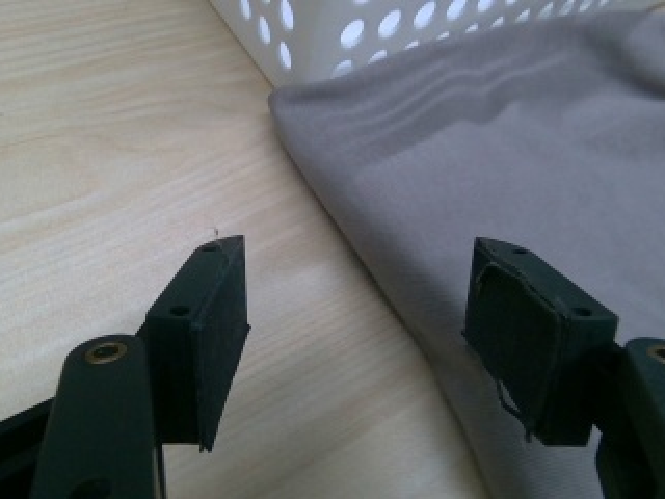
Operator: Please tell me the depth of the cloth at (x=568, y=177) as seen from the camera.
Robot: It's about 0.152 metres away.
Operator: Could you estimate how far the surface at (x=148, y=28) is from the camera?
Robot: Somewhere near 0.184 metres.
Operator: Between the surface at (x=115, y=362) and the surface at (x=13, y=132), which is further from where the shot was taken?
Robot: That would be the surface at (x=13, y=132).
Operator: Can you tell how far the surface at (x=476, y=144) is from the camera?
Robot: Roughly 0.140 metres from the viewpoint.
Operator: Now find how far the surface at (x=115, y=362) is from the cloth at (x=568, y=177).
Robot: The distance is about 0.147 metres.
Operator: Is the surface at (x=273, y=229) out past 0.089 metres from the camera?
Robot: yes
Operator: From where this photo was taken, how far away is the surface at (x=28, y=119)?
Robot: Roughly 0.152 metres.
